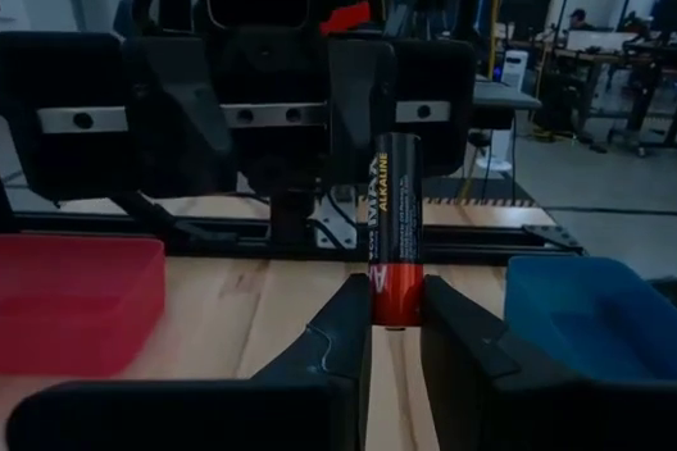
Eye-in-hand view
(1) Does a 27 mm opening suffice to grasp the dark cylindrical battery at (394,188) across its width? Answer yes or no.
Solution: yes
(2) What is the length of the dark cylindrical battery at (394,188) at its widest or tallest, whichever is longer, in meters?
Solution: Somewhere around 0.047 m.
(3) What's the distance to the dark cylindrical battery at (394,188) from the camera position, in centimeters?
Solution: 10.2 cm, roughly.
